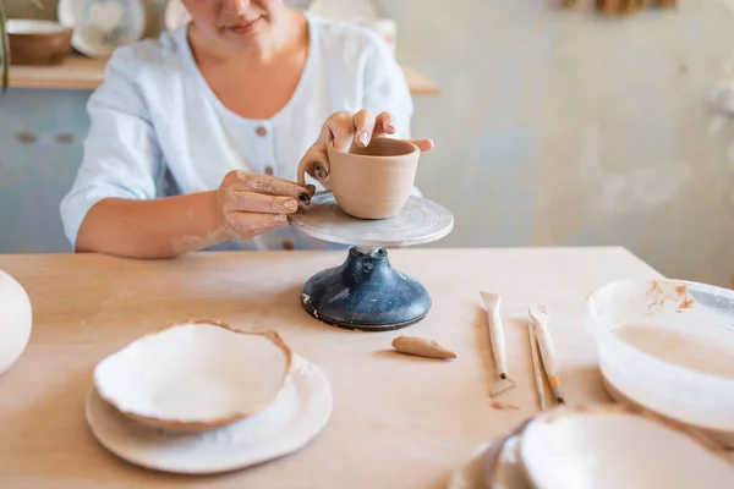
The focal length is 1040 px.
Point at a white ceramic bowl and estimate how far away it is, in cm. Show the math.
Location: (195, 377)
Edge pixels: (94, 386), (290, 364)
Span in pixels = √((290 - 94)² + (386 - 364)²) = 197 px
Physical span ≈ 18.0 cm
Distance from the camera = focal length · physical span / span in pixels = 1040 · 18.0 / 197 = 95.0 cm
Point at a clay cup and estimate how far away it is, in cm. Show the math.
Location: (368, 176)
Edge pixels: (299, 179), (415, 174)
Span in pixels = √((415 - 299)² + (179 - 174)²) = 116 px
Physical span ≈ 12.4 cm
Distance from the camera = focal length · physical span / span in pixels = 1040 · 12.4 / 116 = 111.2 cm
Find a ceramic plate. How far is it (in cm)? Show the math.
Location: (223, 441)
Edge pixels: (108, 449), (330, 412)
Span in pixels = √((330 - 108)² + (449 - 412)²) = 225 px
Physical span ≈ 19.3 cm
Distance from the camera = focal length · physical span / span in pixels = 1040 · 19.3 / 225 = 89.2 cm
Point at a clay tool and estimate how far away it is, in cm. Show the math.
Location: (497, 344)
Edge pixels: (491, 294), (503, 391)
Span in pixels = √((503 - 491)² + (391 - 294)²) = 98 px
Physical span ≈ 10.1 cm
Distance from the camera = focal length · physical span / span in pixels = 1040 · 10.1 / 98 = 107.2 cm
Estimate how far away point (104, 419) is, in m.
0.909
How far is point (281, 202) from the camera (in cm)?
111.2
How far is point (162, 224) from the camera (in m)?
1.232
